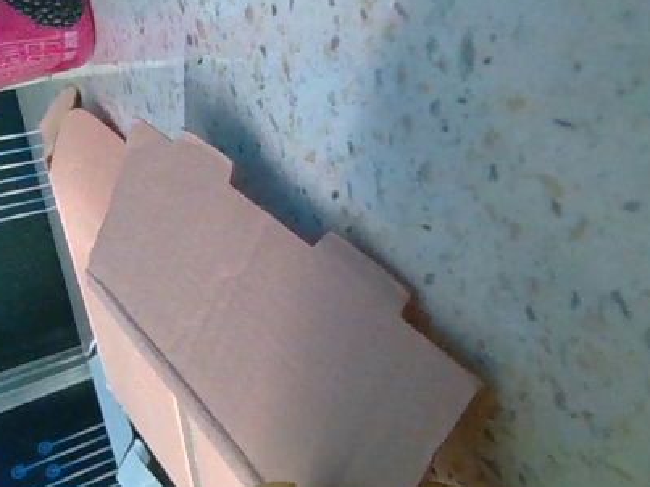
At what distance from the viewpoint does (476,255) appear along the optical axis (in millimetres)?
74

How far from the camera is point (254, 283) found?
11.2 cm

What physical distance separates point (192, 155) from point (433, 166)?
66mm

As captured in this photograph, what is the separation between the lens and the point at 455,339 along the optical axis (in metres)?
0.08

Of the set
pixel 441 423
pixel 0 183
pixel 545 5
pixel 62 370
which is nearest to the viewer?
pixel 545 5

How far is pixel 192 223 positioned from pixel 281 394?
0.138ft

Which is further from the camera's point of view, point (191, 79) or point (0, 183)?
point (0, 183)

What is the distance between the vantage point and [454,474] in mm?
93

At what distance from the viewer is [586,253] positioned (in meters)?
0.06

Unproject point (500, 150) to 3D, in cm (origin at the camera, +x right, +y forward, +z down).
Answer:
(1.8, 6.6, -1.0)

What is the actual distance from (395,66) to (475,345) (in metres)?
0.04

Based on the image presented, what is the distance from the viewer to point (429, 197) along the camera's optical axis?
3.12 inches

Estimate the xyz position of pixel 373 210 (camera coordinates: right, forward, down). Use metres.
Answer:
(0.007, 0.092, -0.005)

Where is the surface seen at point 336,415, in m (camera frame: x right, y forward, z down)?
(0.002, 0.095, 0.026)

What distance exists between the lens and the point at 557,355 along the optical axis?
67 mm

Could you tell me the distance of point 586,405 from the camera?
0.214 feet

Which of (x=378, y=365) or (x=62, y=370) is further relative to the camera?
(x=62, y=370)

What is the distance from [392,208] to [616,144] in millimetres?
37

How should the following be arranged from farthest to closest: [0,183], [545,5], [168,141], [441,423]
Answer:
1. [0,183]
2. [168,141]
3. [441,423]
4. [545,5]

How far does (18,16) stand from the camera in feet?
0.65

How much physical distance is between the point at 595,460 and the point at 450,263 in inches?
1.11

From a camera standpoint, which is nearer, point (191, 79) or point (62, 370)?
point (191, 79)

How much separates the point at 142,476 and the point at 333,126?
1.315 ft
